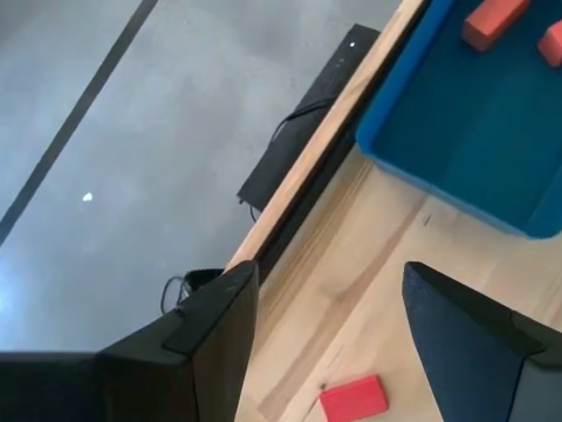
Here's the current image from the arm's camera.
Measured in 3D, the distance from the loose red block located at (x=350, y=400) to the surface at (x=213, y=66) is 138.0 centimeters.
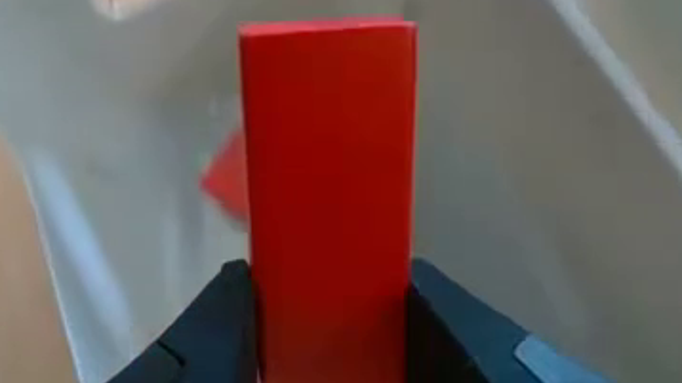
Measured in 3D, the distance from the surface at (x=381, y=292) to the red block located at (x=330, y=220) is 1.4 centimeters.
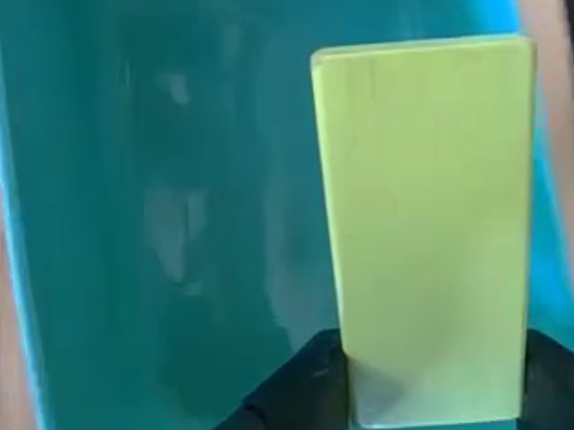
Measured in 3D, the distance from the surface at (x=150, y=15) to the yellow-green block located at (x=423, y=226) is 15.8 centimeters.
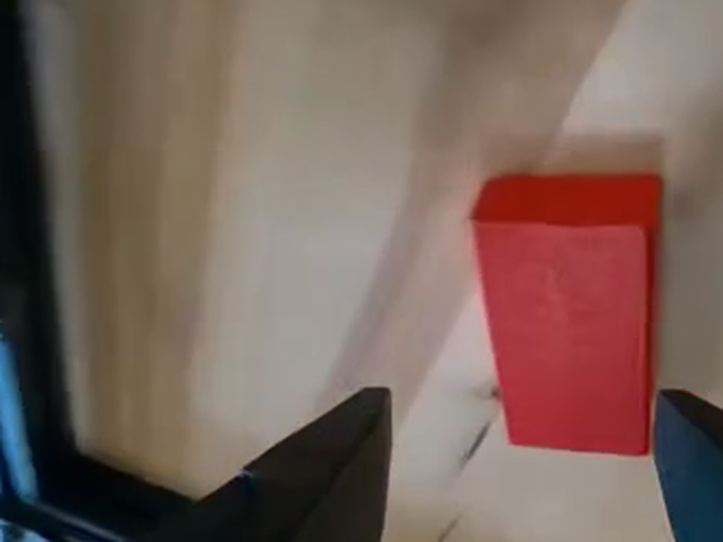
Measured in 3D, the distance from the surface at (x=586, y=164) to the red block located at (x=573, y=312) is 2.6 centimeters.
